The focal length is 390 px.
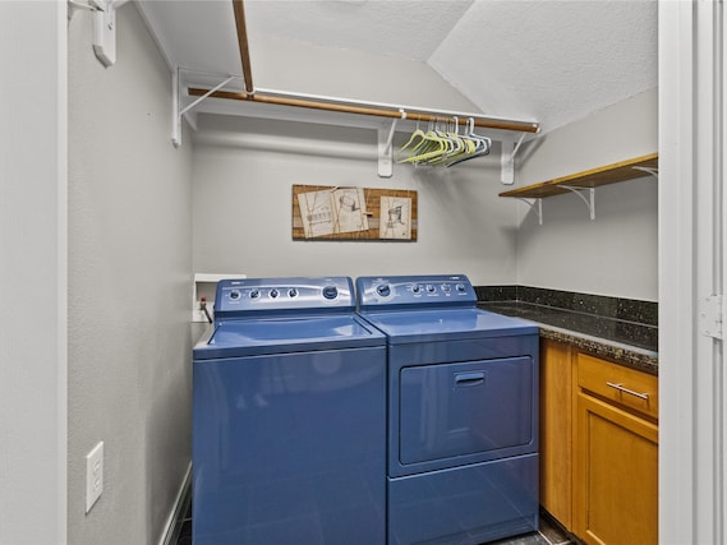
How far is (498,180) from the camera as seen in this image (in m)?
2.60

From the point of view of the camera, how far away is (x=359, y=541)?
5.13ft

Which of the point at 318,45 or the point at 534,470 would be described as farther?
the point at 318,45

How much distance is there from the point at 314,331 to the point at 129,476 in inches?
30.5

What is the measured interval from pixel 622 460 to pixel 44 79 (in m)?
1.92

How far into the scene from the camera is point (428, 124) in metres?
2.31

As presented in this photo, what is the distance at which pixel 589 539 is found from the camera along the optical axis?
5.10 feet

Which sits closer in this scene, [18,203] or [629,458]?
[18,203]

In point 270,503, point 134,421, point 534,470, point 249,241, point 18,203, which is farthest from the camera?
point 249,241

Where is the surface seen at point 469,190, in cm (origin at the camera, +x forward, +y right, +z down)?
(255, 70, -54)

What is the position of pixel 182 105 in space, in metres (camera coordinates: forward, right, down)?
(1.80, -0.81, -0.75)

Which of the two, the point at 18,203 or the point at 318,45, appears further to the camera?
the point at 318,45

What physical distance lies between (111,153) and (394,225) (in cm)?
161

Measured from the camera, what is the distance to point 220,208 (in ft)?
7.20

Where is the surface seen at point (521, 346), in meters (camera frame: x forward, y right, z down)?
(1.73, 0.71, 0.33)

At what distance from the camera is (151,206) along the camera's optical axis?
4.54ft

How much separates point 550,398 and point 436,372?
23.1 inches

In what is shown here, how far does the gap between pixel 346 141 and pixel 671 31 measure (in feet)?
5.48

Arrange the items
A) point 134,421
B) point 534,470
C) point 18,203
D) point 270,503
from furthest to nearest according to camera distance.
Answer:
point 534,470
point 270,503
point 134,421
point 18,203

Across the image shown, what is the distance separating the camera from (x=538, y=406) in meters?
1.78

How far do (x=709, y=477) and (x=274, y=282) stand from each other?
1762 millimetres

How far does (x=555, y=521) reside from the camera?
1782 mm

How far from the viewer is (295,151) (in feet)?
7.50
